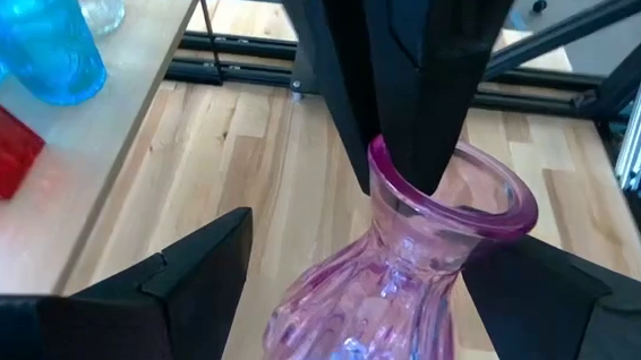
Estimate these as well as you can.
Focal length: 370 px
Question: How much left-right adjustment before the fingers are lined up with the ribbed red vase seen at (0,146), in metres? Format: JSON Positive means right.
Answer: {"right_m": -0.218}

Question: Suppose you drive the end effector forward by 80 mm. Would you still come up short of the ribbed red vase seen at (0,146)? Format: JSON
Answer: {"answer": true}

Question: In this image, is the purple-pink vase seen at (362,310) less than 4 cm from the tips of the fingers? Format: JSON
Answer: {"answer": true}

